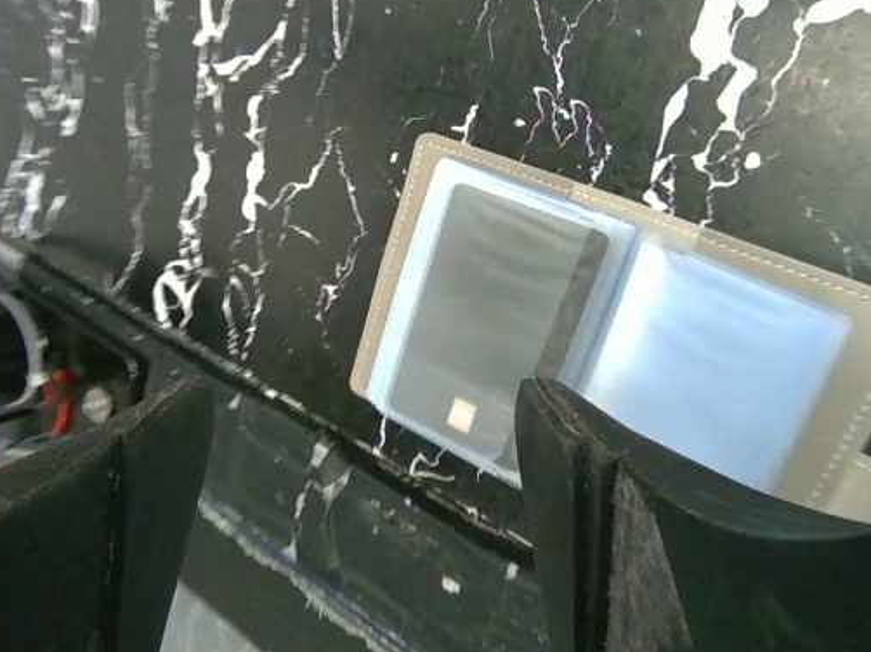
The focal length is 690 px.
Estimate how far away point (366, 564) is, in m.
0.289
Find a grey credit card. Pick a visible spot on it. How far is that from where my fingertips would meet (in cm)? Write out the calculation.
Where the fingertips would meet: at (363, 390), depth ≈ 14.9 cm
Grey credit card: at (512, 271), depth ≈ 22.0 cm
Forward = object depth - fingertip depth = 22.0 - 14.9 = 7.1 cm
Right of the fingertips ≈ 4.4 cm
Down from the fingertips ≈ -3.0 cm
Total distance = sqrt(forward^2 + right^2 + down^2) = sqrt(7.1^2 + 4.4^2 + (-3.0)^2) = 8.9 cm
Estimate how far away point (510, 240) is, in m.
0.218
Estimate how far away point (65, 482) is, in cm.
8.6
